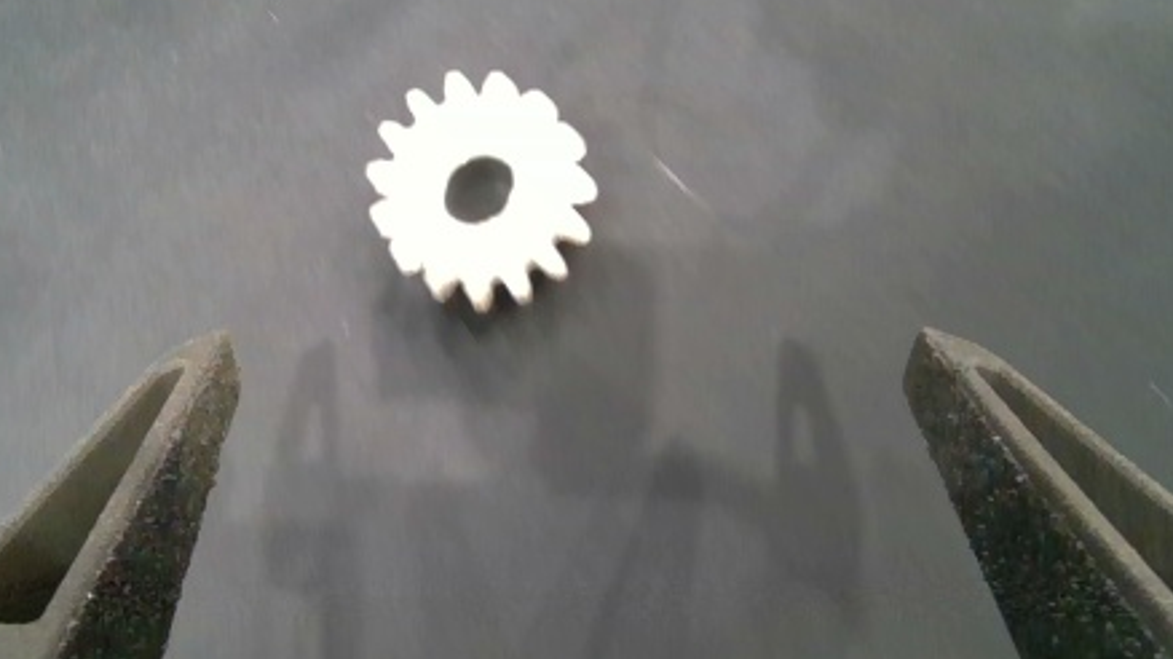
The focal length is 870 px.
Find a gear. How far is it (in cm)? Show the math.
Pixel: (483, 183)
Opposite edges: (388, 242), (580, 134)
Apparent size = sqrt((580 - 388)^2 + (242 - 134)^2) = 220 px
Real size: about 4.1 cm
Distance = focal length * real size / apparent size = 870 * 4.1 / 220 = 16.2 cm
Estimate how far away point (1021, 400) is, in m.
0.105
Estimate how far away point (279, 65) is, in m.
0.189
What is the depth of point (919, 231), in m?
0.182
